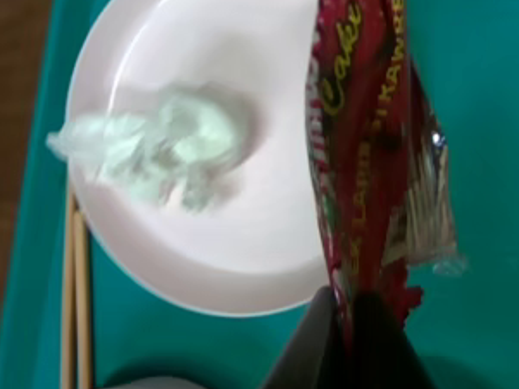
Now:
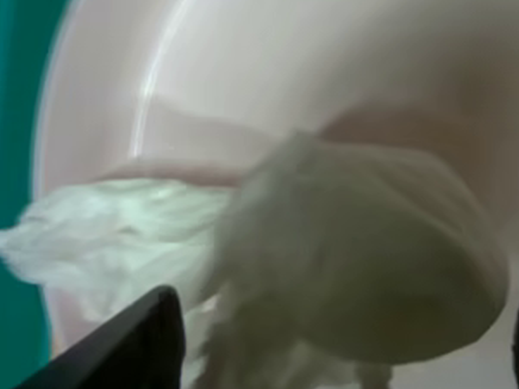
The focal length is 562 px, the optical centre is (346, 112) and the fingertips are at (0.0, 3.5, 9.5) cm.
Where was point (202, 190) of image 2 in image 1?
[140, 120]
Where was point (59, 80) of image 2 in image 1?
[77, 72]
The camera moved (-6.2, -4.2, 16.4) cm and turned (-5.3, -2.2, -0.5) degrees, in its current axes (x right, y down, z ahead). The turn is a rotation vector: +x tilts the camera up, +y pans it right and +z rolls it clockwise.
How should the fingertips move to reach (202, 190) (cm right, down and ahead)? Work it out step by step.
In image 1: (140, 120)
Lens distortion: small
Without the rotation = (140, 120) rotated by (5.3, 2.2, 0.5) degrees = (164, 66)
Shift in y = 66 − 190 = -124 px
Pixels from centre = 66 − 112 = -46 px
Depth = (focal length × move down − pixels from centre × move ahead) ÷ shift = (562 × (-4.2) − (-46) × 16.4) ÷ (-124) = (-2360.4 − (-754.4)) ÷ (-124) = -1606 ÷ (-124) = 13.0 cm
Right of the camera = (x − centre x) × depth ÷ focal length = (202 − 346) × 13.0 ÷ 562 = -3.3 cm
Down from the camera = (y − centre y) × depth ÷ focal length = (190 − 112) × 13.0 ÷ 562 = 1.8 cm
Offset = (right, down, depth) − fingertips = (-3.3, 1.8, 13.0) − (0.0, 3.5, 9.5) = (-3.3, -1.7, 3.5) cm
Between the fingers? no
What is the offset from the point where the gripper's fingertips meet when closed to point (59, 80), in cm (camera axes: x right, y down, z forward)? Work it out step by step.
In image 1: (77, 72)
Lens distortion: small
Without the rotation = (77, 72) rotated by (5.3, 2.2, 0.5) degrees = (101, 18)
Shift in y = 18 − 80 = -62 px
Pixels from centre = 18 − 112 = -94 px
Depth = (focal length × move down − pixels from centre × move ahead) ÷ shift = (562 × (-4.2) − (-94) × 16.4) ÷ (-62) = (-2360.4 − (-1541.6)) ÷ (-62) = -818.8 ÷ (-62) = 13.2 cm
Right of the camera = (x − centre x) × depth ÷ focal length = (59 − 346) × 13.2 ÷ 562 = -6.7 cm
Down from the camera = (y − centre y) × depth ÷ focal length = (80 − 112) × 13.2 ÷ 562 = -0.8 cm
Offset = (right, down, depth) − fingertips = (-6.7, -0.8, 13.2) − (0.0, 3.5, 9.5) = (-6.7, -4.3, 3.7) cm
Between the fingers? no
